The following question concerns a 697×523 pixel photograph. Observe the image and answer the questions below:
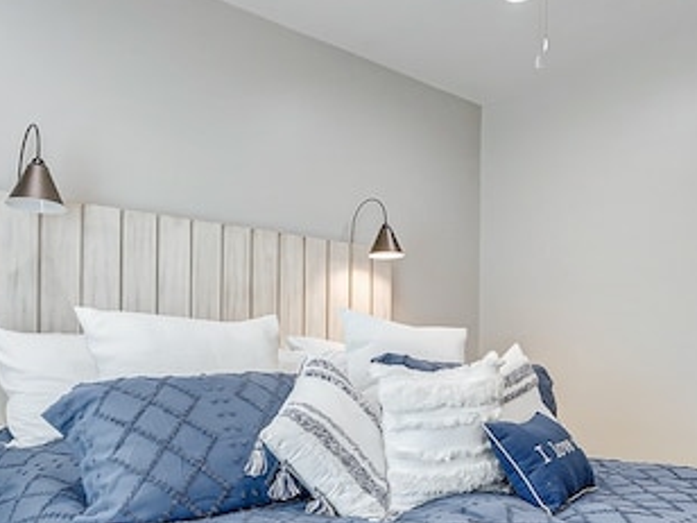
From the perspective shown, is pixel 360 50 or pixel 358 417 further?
pixel 360 50

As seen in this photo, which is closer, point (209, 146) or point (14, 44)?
point (14, 44)

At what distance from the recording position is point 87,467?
1.43 m

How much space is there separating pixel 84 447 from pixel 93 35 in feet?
5.80

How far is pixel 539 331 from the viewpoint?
3694mm

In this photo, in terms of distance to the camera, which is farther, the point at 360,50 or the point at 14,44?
the point at 360,50

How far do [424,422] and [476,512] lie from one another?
0.98 ft

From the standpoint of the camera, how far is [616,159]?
3.48m

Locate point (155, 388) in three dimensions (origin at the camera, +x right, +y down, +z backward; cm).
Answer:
(-49, 32, -162)

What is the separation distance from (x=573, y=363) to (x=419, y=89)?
176cm

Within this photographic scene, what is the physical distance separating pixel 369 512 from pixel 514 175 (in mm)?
2871

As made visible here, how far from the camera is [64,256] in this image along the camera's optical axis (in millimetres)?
2362

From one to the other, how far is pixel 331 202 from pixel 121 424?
202 centimetres

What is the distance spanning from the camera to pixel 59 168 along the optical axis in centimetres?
248

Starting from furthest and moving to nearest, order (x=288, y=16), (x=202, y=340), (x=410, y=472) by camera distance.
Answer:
(x=288, y=16) > (x=202, y=340) > (x=410, y=472)

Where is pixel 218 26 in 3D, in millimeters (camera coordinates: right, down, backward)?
(-569, -1011, -3019)

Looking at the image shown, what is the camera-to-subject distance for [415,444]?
1655 mm

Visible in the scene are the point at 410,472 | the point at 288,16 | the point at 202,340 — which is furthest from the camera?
the point at 288,16

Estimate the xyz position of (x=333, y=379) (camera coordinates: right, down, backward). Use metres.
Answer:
(-0.04, 0.32, -1.74)

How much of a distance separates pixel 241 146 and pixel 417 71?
1228mm

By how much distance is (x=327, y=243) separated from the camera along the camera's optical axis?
3.21 meters

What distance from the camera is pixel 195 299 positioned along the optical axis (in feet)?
8.78

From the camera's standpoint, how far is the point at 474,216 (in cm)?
407
